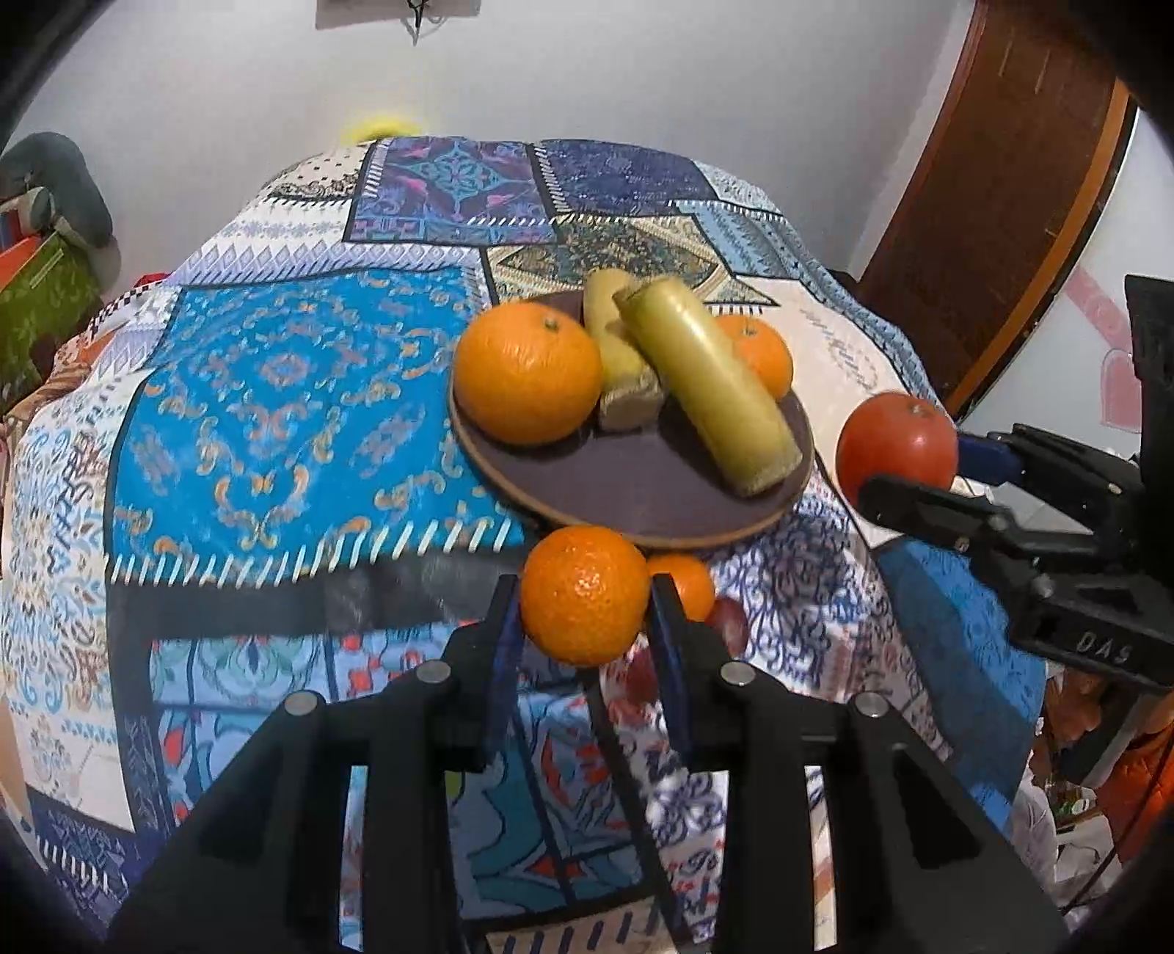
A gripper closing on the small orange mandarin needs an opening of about 1.2 inches.
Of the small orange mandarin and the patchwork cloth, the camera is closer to the small orange mandarin.
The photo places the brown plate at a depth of 7.7 inches.
